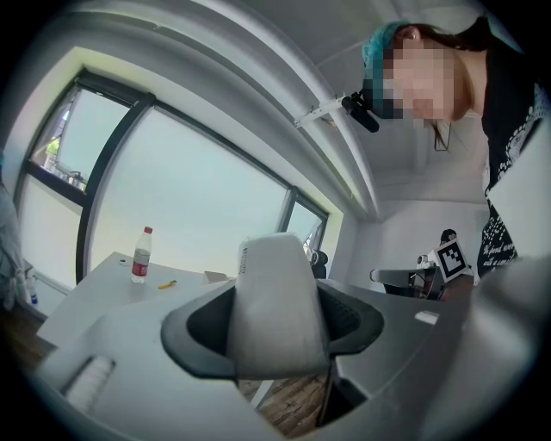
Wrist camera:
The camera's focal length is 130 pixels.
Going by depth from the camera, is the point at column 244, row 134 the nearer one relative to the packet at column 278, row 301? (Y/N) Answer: N
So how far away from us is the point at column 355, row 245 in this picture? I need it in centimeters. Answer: Approximately 245.3 cm.
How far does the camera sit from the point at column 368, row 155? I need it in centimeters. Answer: Looks like 218.2 cm.
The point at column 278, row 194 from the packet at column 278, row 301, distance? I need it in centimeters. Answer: Around 147.3 cm, point to point.
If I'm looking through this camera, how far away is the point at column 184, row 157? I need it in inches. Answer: Somewhere near 33.6 in.
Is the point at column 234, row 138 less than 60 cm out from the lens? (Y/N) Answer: N
